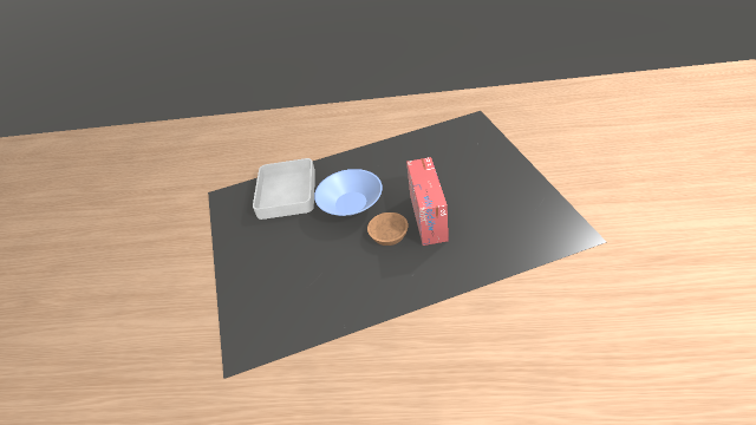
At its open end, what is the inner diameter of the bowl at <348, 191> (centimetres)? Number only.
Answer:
9.5
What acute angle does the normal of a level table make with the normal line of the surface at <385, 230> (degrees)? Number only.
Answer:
0
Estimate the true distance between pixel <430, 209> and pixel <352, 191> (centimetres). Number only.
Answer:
17.1
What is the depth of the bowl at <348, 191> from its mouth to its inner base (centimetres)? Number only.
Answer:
2.3
